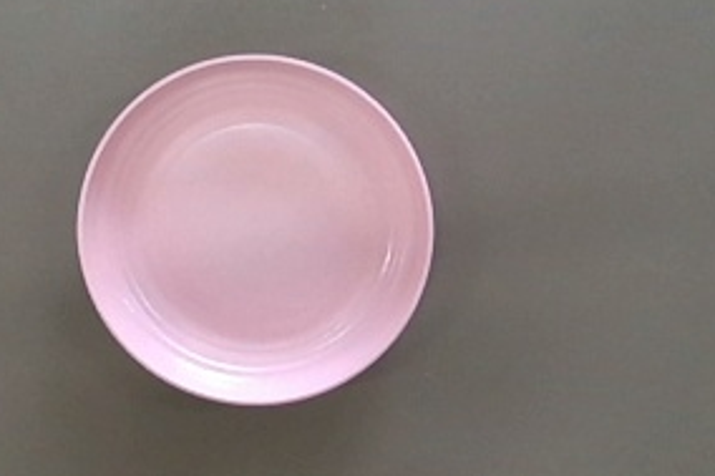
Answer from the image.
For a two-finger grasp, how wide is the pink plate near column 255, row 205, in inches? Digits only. 7.8
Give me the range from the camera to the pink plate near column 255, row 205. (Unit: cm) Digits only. 56.6
